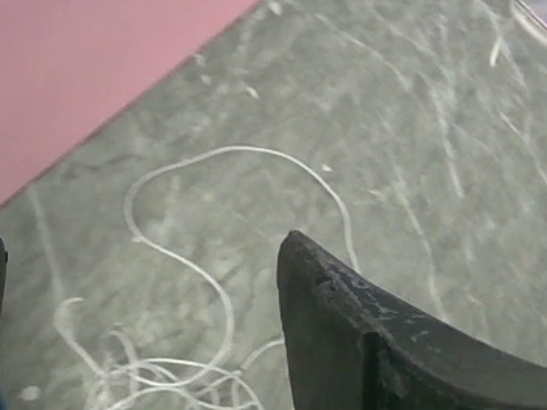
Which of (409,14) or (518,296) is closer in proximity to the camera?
(518,296)

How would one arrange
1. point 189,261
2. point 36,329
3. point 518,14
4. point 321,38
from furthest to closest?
point 518,14, point 321,38, point 189,261, point 36,329

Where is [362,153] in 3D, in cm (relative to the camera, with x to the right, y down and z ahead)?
(5.6, -3.4, 45.3)

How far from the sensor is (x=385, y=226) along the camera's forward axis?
438 millimetres

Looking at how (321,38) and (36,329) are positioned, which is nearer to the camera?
(36,329)

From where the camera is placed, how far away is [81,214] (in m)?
0.358

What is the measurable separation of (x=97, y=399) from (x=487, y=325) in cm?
24.4

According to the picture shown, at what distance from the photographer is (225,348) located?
1.199 feet

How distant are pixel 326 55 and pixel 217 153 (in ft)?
0.394

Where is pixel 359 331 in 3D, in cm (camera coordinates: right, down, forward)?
(1.1, 1.7, 9.3)

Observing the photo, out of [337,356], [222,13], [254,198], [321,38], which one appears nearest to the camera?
[337,356]

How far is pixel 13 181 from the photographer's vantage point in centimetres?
34.7

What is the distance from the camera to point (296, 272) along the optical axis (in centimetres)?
13.1

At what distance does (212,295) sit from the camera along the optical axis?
37.3cm

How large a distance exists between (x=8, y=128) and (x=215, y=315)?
0.155 meters

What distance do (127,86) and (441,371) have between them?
0.348m

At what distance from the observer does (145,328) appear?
0.352 metres

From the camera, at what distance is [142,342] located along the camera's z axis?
348mm

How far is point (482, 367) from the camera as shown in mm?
82

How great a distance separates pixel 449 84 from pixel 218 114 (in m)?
0.186

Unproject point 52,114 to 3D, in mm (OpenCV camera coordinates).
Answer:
(-127, -52, 371)

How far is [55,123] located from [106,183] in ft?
0.149

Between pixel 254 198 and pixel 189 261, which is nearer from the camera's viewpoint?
pixel 189 261
